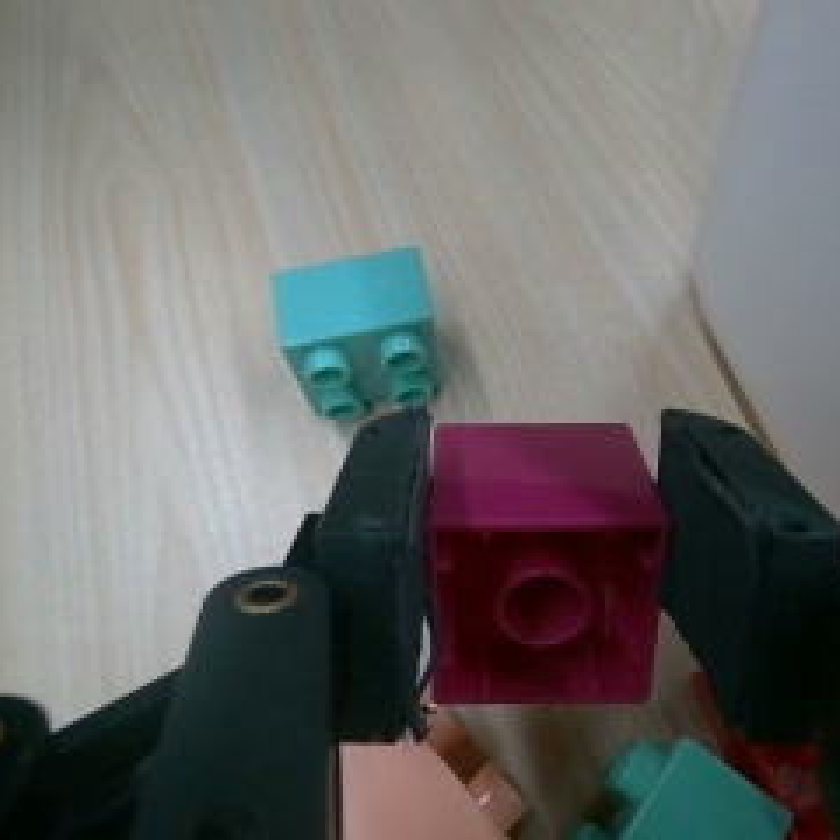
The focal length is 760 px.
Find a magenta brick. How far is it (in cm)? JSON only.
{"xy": [544, 565], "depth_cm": 8.8}
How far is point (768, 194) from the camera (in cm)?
12.9
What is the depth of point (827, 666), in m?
0.070
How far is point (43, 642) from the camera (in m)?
0.159
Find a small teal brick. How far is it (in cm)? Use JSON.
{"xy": [358, 323], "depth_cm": 15.3}
